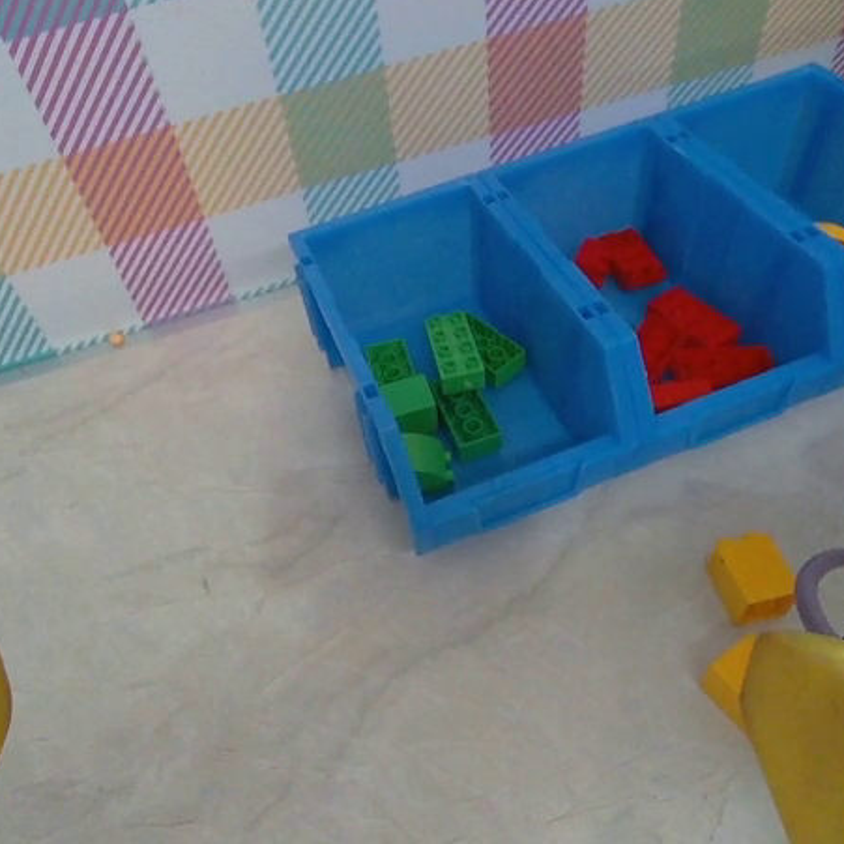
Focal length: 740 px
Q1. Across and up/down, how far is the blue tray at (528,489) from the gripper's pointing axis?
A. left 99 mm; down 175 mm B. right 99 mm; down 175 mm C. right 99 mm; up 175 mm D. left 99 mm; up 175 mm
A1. B.

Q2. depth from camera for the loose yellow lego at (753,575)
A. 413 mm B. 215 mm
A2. A.

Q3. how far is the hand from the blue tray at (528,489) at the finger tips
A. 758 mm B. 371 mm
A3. B.

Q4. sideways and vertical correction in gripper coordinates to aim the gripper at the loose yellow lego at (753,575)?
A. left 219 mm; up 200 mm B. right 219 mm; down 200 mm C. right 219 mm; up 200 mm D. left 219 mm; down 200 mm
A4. B.

